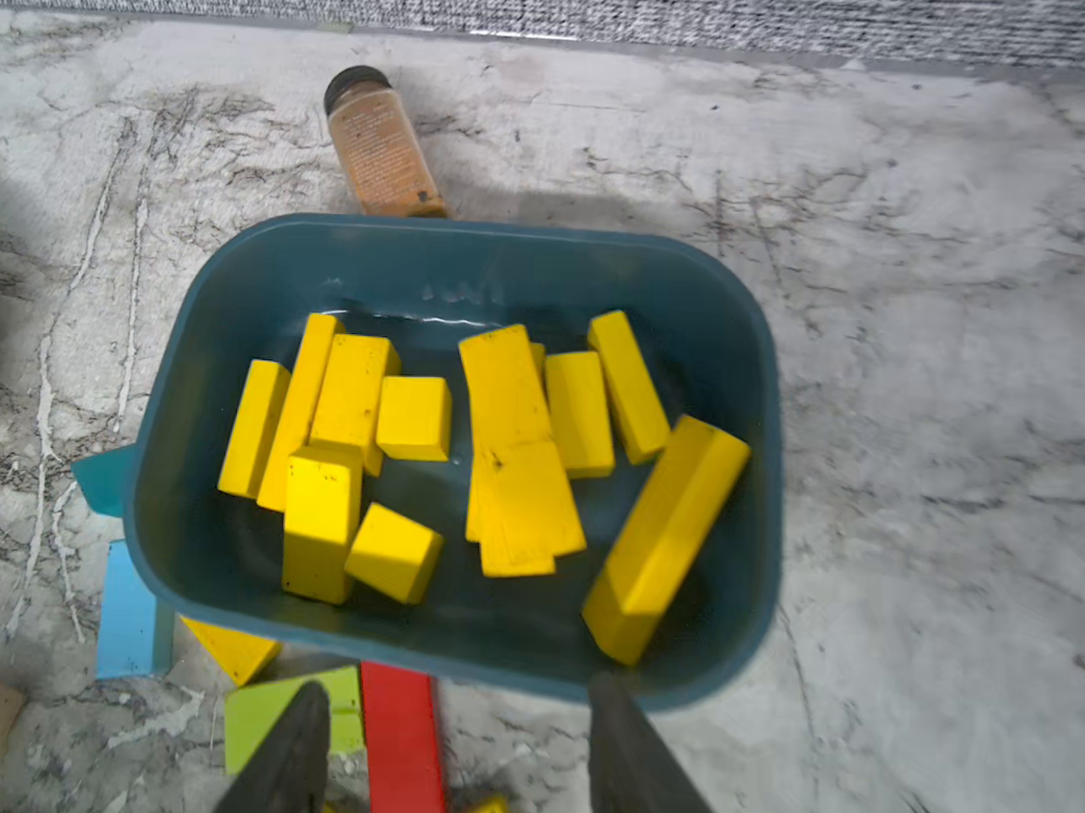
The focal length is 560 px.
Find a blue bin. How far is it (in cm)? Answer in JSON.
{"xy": [421, 284], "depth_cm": 28.0}
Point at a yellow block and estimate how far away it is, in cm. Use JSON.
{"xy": [264, 378], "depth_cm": 27.1}
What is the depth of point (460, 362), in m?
0.29
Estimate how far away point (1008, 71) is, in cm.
30.5
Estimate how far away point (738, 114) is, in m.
0.32
